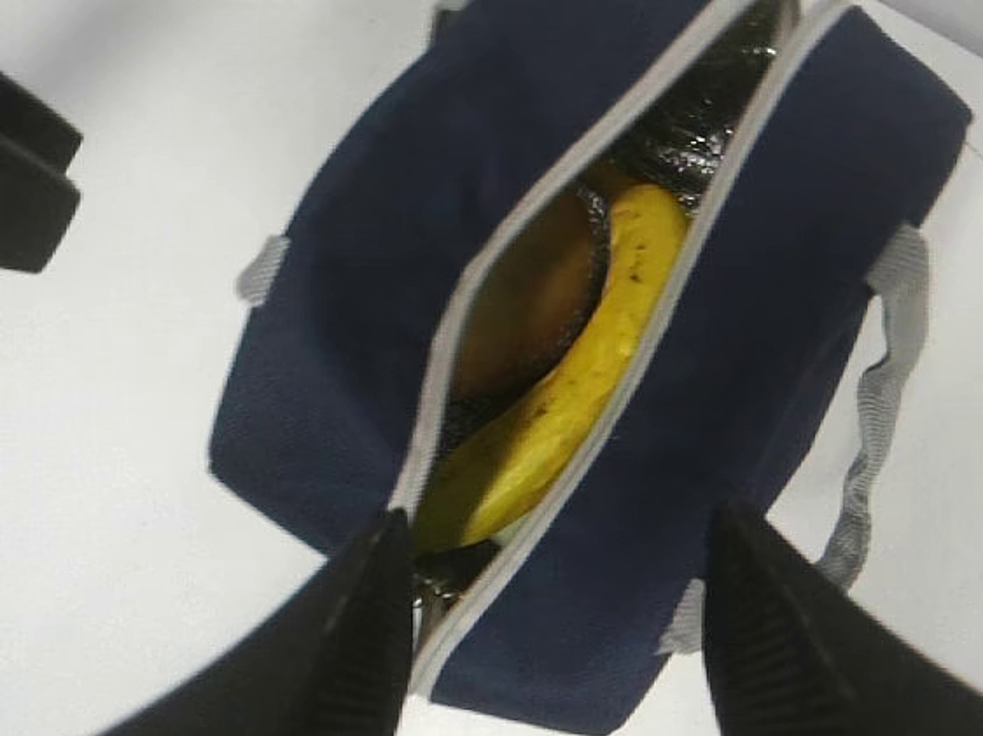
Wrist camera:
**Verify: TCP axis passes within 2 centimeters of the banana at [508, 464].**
no

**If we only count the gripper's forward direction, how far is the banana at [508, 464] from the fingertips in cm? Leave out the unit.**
9.4

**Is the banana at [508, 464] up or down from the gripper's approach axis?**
down

